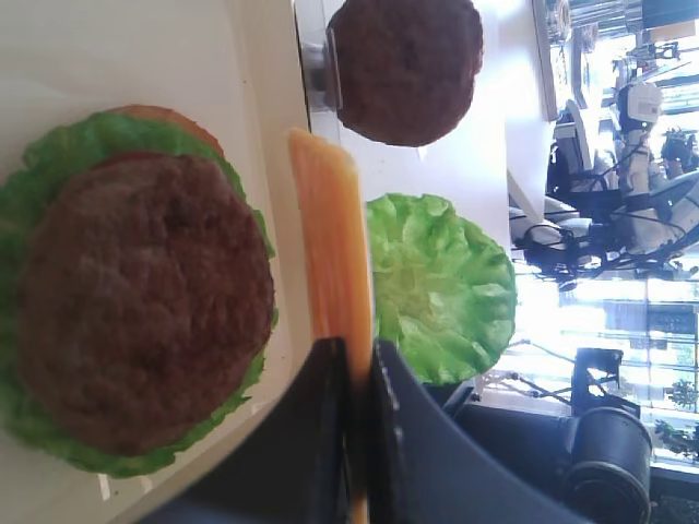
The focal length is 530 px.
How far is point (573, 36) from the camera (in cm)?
139.7
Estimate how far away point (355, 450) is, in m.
0.098
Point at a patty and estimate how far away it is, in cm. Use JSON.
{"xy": [142, 306], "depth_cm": 15.6}
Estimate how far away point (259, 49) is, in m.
0.259
